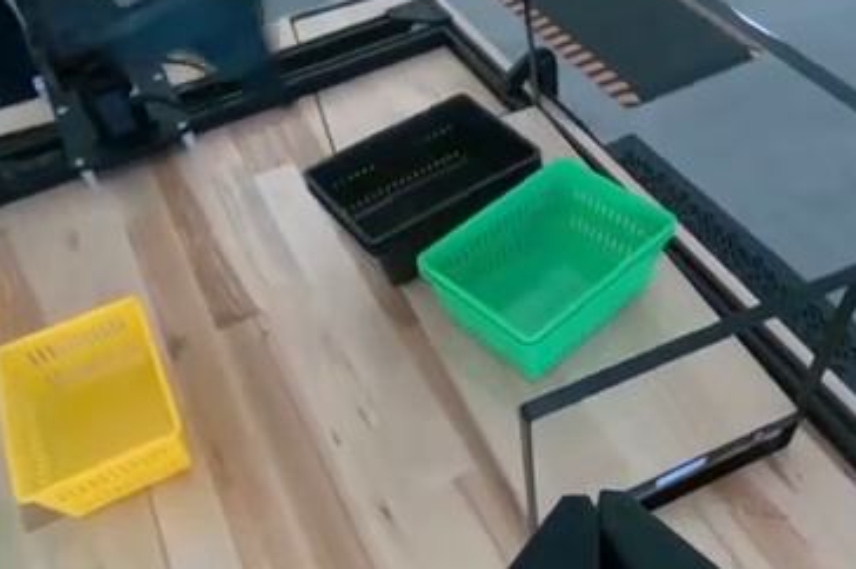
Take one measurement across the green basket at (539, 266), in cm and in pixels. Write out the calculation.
Real size ≈ 15.9 cm
Edge pixels: (465, 330), (628, 190)
Size in the image = sqrt((628 - 465)^2 + (330 - 190)^2) = 215 px
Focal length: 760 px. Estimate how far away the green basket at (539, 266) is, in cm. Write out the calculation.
Distance from the camera = focal length * real size / size in the image = 760 * 15.9 / 215 = 56.2 cm
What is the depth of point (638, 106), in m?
2.249
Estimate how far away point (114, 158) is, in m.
0.782
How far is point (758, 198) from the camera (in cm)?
196.9
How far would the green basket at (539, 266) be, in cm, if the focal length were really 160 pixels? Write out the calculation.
Distance from the camera = focal length * real size / size in the image = 160 * 15.9 / 215 = 11.8 cm
